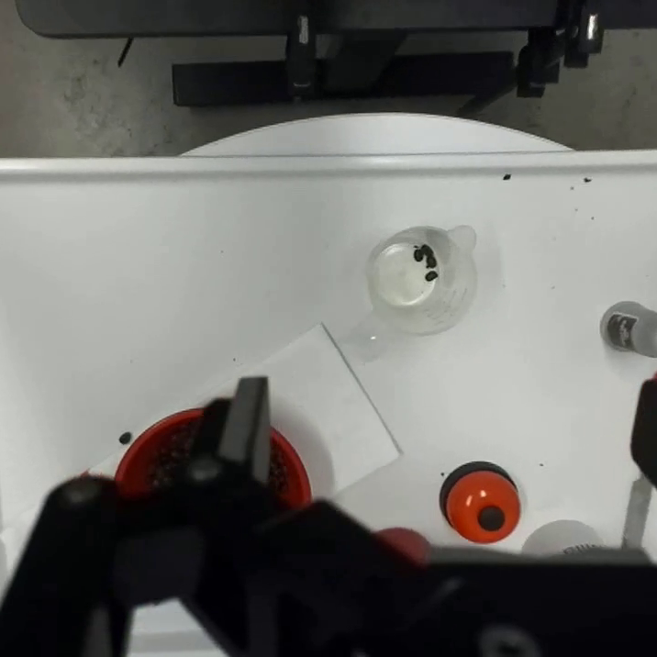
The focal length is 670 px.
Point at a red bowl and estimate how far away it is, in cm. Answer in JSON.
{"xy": [136, 461], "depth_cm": 57.8}
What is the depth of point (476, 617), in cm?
7.8
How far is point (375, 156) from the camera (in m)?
0.564
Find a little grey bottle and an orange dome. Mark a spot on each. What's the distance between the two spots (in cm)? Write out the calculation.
Little grey bottle: at (638, 328), depth ~ 56.1 cm
Orange dome: at (478, 496), depth ~ 60.4 cm
Gap in the image plane ~ 19.5 cm
Depth gap = 60.4 - 56.1 = 4.3 cm
Distance = sqrt(gap in the image plane**2 + depth gap**2) = sqrt(19.5**2 + 4.3**2) = 20.0 cm
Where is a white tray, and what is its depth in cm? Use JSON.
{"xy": [120, 272], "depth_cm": 59.7}
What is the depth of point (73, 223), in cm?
58.9
